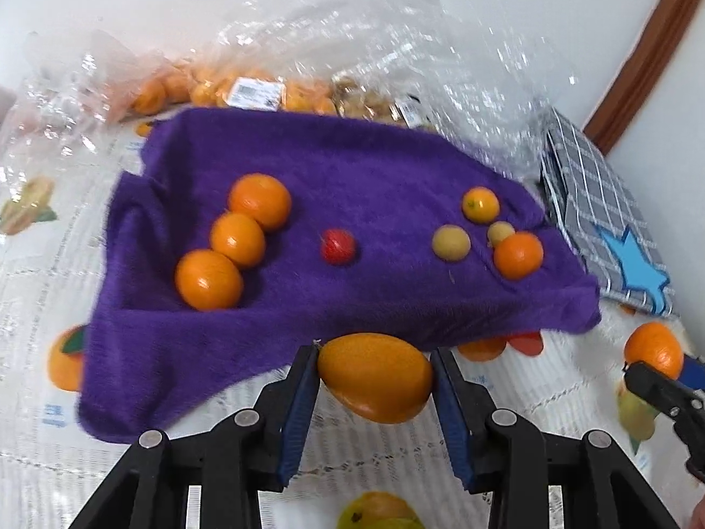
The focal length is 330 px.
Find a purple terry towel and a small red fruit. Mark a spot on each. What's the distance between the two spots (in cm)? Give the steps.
Purple terry towel: pixel (386, 184), depth ~ 28.6 cm
Small red fruit: pixel (339, 243), depth ~ 19.9 cm
Gap across the image ~ 6.7 cm
Depth gap = 28.6 - 19.9 = 8.7 cm
Distance = sqrt(gap across the image**2 + depth gap**2) = sqrt(6.7**2 + 8.7**2) = 11.0 cm
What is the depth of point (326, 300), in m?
0.192
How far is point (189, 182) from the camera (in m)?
0.213
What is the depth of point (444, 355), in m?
0.111
